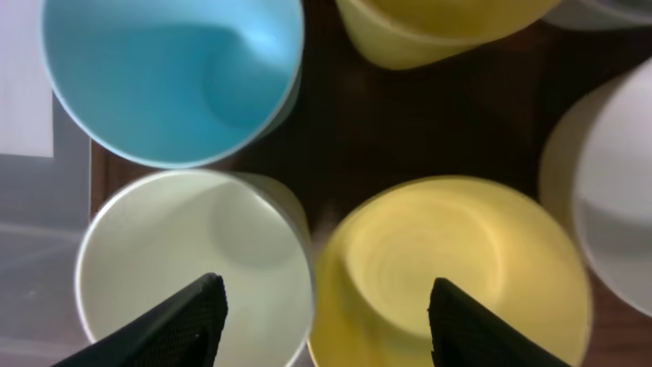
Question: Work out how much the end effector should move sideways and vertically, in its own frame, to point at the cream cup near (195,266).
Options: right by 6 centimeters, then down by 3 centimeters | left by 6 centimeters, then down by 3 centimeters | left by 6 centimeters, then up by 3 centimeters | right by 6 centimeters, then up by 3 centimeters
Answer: left by 6 centimeters, then down by 3 centimeters

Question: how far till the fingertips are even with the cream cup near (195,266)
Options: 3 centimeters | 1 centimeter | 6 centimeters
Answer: 6 centimeters

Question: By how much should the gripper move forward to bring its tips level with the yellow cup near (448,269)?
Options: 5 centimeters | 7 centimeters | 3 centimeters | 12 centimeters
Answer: 7 centimeters

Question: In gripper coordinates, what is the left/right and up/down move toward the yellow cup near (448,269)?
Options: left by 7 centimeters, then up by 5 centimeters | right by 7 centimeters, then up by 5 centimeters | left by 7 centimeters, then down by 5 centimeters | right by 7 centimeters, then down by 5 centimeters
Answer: right by 7 centimeters, then down by 5 centimeters

